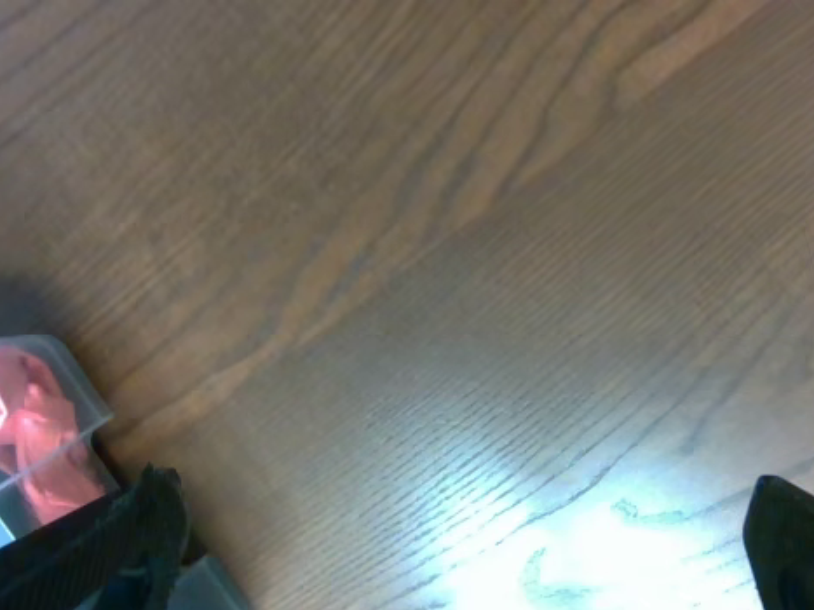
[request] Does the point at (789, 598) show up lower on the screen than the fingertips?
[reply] yes
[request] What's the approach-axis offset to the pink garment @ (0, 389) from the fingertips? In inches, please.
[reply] 6.7 inches
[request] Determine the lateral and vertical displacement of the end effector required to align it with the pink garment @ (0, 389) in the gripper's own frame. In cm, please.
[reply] 23.8 centimeters left / 8.4 centimeters down
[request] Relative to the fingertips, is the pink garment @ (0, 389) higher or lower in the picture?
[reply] higher
